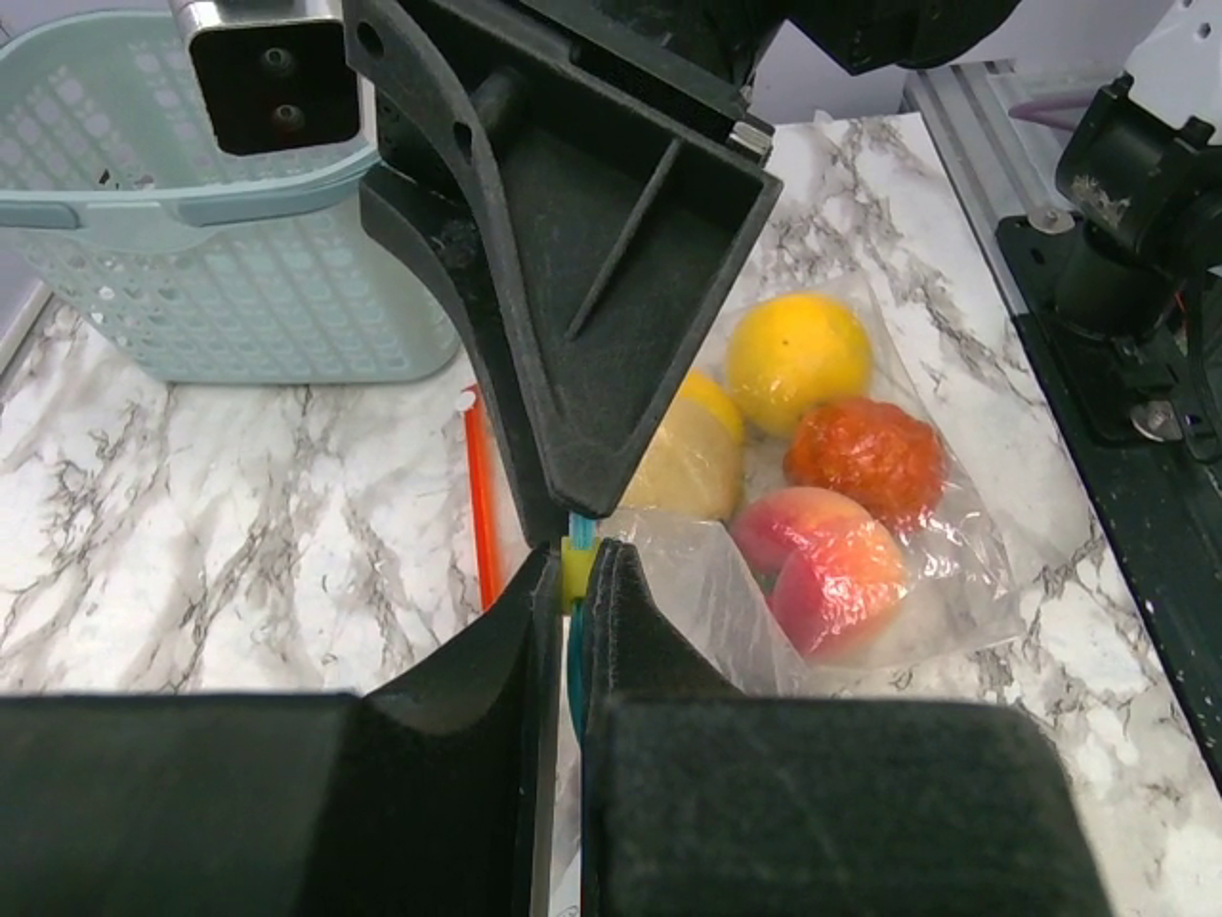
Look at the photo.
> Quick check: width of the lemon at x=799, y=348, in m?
About 0.078 m
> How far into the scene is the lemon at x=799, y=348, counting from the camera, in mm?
About 393 mm
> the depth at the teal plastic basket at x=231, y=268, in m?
About 0.401 m
